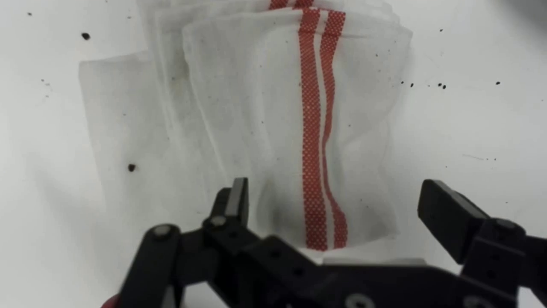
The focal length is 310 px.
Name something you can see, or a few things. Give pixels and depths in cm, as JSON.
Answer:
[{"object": "striped towel", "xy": [261, 94], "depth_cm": 21.3}]

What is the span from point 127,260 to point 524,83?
0.34m

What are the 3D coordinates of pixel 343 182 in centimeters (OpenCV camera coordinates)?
(5.3, 2.1, 24.1)

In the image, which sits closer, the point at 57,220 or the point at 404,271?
the point at 404,271

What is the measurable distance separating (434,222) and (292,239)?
88 mm

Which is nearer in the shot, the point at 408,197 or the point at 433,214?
the point at 433,214

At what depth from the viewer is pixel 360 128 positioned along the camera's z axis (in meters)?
0.24

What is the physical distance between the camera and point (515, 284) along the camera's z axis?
0.08m

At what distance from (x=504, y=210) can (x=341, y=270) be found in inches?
9.66

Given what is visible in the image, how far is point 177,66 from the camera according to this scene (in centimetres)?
20.8

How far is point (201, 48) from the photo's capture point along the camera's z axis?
8.01 inches

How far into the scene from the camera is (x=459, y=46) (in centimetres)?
23.2

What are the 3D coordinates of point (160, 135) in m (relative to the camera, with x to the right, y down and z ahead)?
(-0.079, -0.014, 0.218)

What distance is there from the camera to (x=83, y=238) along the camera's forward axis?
0.23m

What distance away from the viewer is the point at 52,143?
0.22 meters

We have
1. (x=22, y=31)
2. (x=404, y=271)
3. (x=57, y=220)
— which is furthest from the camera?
(x=57, y=220)

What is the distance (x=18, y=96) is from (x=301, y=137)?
193 mm

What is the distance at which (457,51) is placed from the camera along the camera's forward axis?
23.2cm
